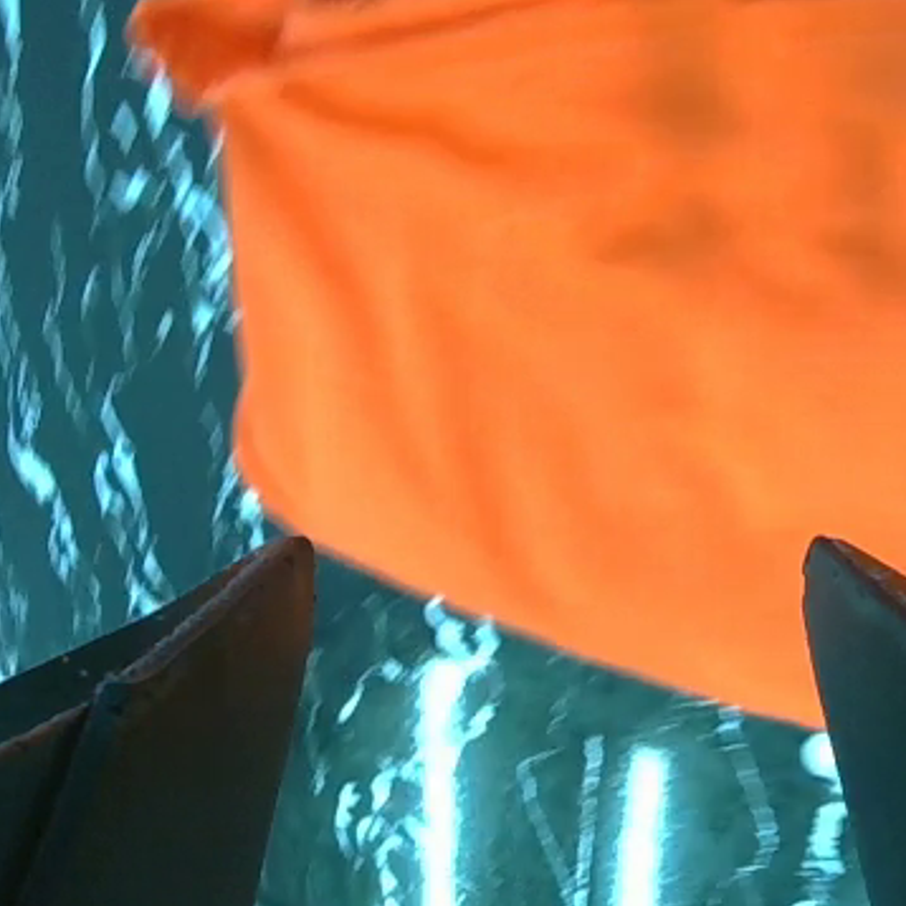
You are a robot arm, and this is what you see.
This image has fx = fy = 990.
Question: Which side would I find the orange cloth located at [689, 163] on relative to my fingers, left or right?
Answer: right

Question: How deep is the orange cloth relative to the fingertips, in the gripper's pointing direction? A rough figure will do.
Answer: 110 millimetres

